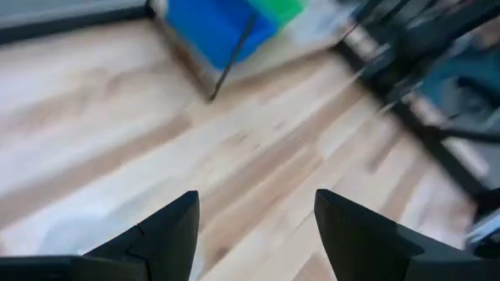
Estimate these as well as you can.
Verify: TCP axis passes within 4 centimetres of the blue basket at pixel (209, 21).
no
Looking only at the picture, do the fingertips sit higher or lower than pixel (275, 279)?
higher
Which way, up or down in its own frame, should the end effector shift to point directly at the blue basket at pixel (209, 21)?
up
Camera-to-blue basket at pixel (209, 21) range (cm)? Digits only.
38.0
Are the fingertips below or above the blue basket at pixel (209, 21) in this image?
below
